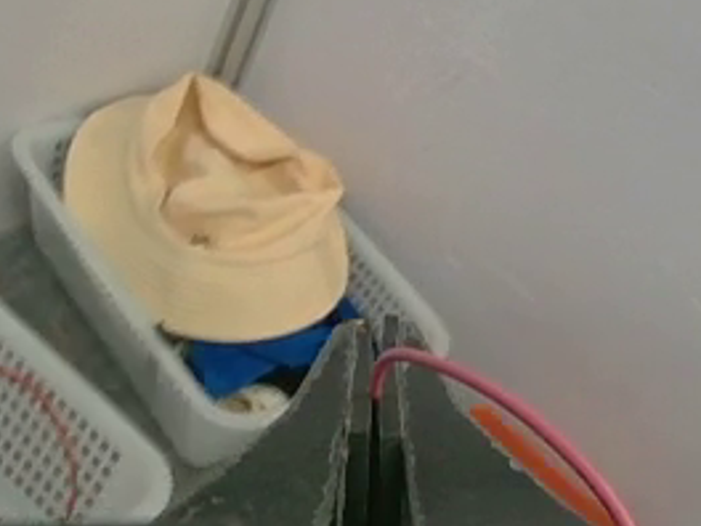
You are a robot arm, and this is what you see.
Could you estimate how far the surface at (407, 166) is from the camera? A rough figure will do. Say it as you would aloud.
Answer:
ninety-two centimetres
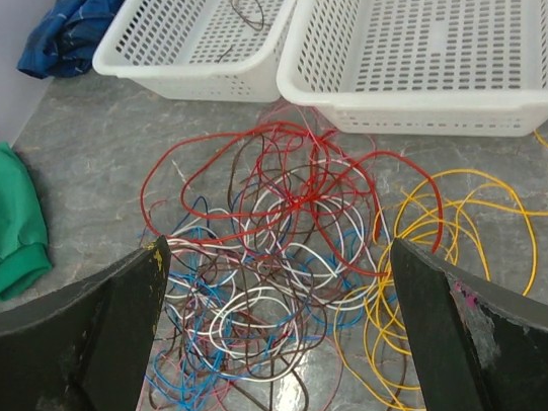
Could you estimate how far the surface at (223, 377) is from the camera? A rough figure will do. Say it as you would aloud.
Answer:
thirty-seven centimetres
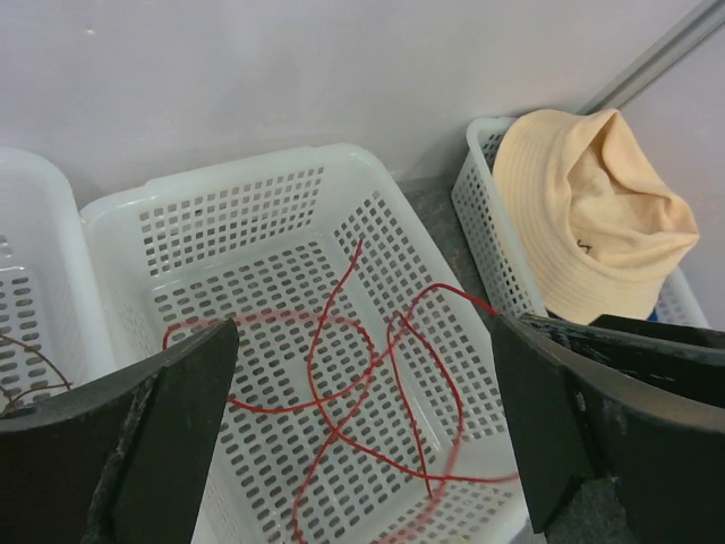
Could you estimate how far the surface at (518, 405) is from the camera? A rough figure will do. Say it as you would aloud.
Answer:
twelve centimetres
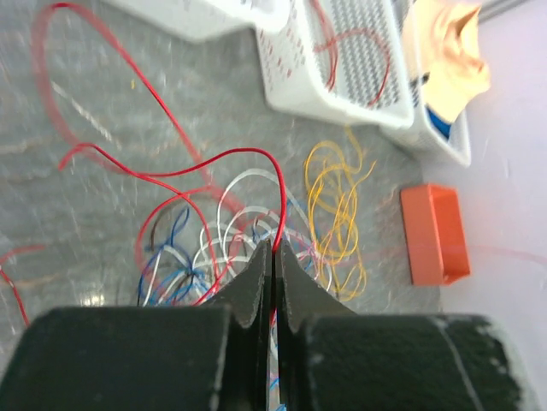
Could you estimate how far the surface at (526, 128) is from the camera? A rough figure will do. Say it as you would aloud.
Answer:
seventy centimetres
